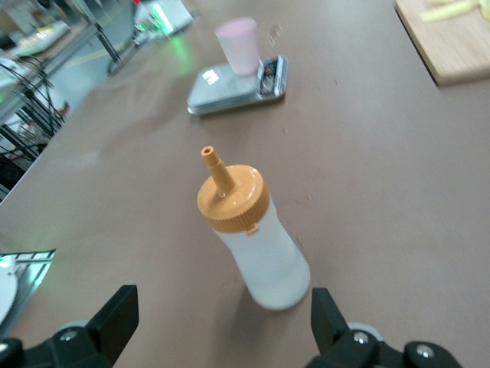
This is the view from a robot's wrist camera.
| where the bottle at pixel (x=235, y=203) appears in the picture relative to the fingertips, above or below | above |
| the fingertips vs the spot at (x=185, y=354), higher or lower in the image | higher |
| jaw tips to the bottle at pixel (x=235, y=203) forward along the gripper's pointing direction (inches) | 2 |
